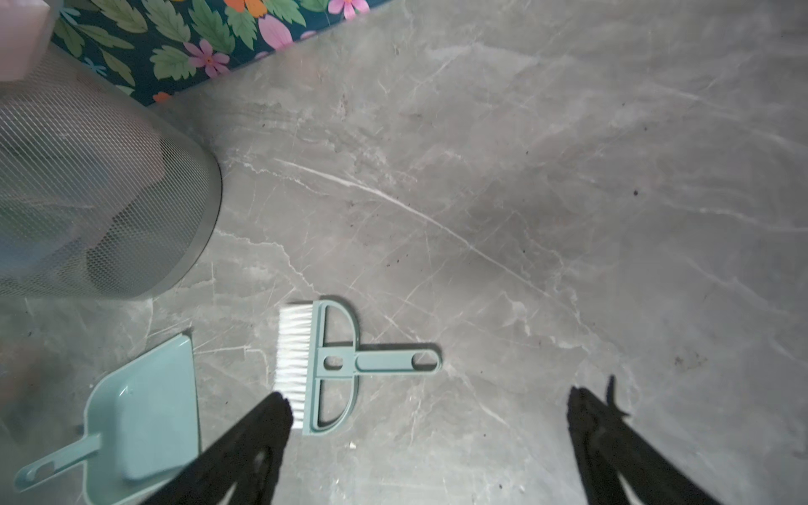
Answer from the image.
How far should I advance the hand so its fingertips are level with the pale blue dustpan near x=144, y=415? -> approximately 13.7 centimetres
How far is the matching brush near x=333, y=365 in front of your fingers, counting only the direction they point? -> approximately 12.6 centimetres
Sideways and up-down adjustment to point the claw at the pale blue dustpan near x=144, y=415? -> left 29.9 centimetres and down 20.6 centimetres
is the gripper right of the matching brush near x=333, y=365 -> yep
